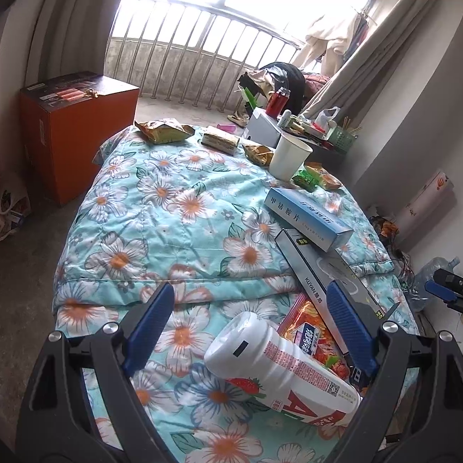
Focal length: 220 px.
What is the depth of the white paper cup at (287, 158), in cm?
44.0
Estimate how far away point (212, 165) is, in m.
0.36
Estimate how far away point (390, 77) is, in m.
1.01
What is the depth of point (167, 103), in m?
1.76
